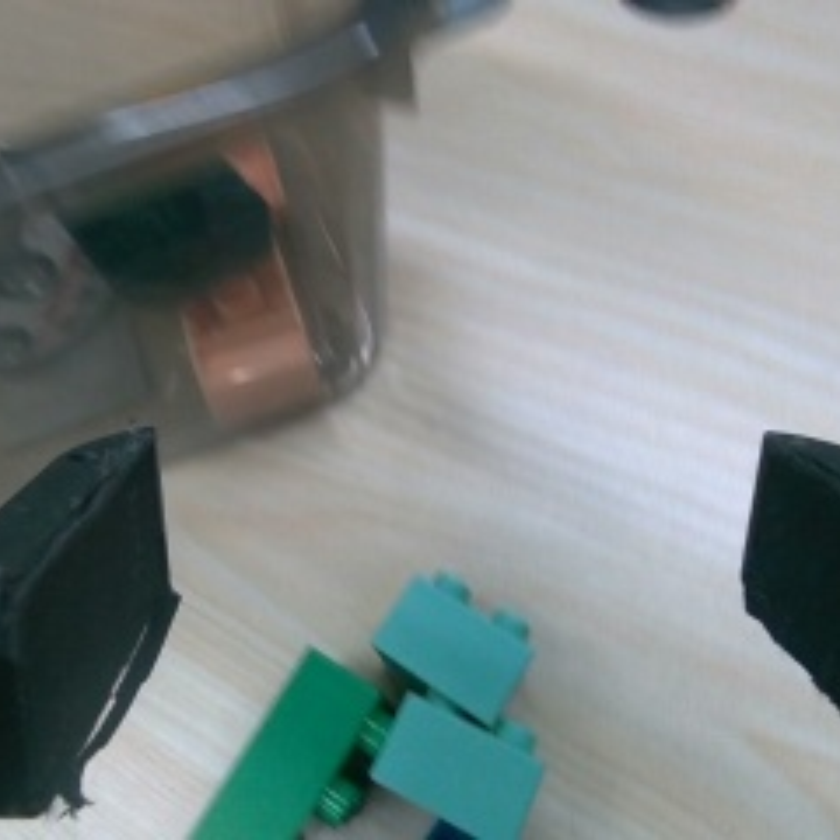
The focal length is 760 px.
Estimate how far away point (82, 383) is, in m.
0.174
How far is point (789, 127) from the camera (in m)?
0.262
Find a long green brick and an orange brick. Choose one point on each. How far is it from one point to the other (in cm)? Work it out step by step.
Long green brick: pixel (285, 750), depth ≈ 16.1 cm
Orange brick: pixel (250, 341), depth ≈ 21.0 cm
Offset in the image plane ≈ 9.3 cm
Depth offset = 21.0 - 16.1 = 4.9 cm
Straight-line distance = sqrt(offset in the image plane^2 + depth offset^2) = sqrt(9.3^2 + 4.9^2) = 10.5 cm
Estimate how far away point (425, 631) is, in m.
0.168
